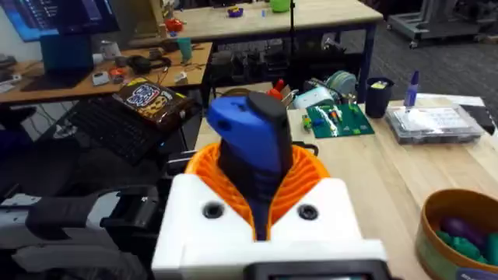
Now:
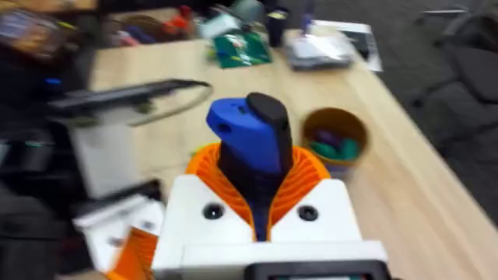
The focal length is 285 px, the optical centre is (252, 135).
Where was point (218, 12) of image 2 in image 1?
[313, 85]
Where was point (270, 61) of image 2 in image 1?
[370, 132]
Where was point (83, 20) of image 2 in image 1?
[193, 93]
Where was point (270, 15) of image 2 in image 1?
[372, 85]
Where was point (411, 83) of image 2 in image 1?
out of view
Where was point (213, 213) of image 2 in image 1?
on the gripper
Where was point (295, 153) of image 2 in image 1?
on the gripper
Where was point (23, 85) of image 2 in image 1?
[138, 145]
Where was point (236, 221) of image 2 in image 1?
on the gripper
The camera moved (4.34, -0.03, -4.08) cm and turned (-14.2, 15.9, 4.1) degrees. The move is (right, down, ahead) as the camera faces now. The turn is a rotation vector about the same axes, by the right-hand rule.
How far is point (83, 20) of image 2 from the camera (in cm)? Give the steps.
Same point in image 1: (193, 93)
Lens distortion: small
Corrected for the turn = (193, 93) rotated by (14.2, -15.9, -4.1) degrees = (88, 15)
Shift in x = 88 - 83 = 5 px, too small to triangulate
Depth ≈ 123.4 cm
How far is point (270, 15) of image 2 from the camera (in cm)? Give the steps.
Same point in image 1: (372, 85)
Lens distortion: small
Corrected for the turn = (372, 85) rotated by (14.2, -15.9, -4.1) degrees = (286, 8)
Shift in x = 286 - 270 = 16 px
Pixels from centre = 286 - 252 = 34 px
Depth = (focal length · move right - pixels from centre · move ahead) / shift = (285 · 4.34 - 34 · (-4.08)) / 16 = (1236.9 - (-138.72)) / 16 = 1375.62 / 16 = 86.0 cm
